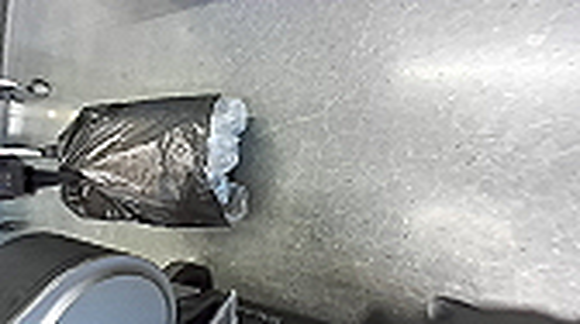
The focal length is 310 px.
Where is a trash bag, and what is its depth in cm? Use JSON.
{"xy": [146, 149], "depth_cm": 52.6}
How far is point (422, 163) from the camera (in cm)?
50.8
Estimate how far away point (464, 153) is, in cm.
47.6
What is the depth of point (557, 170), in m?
0.413
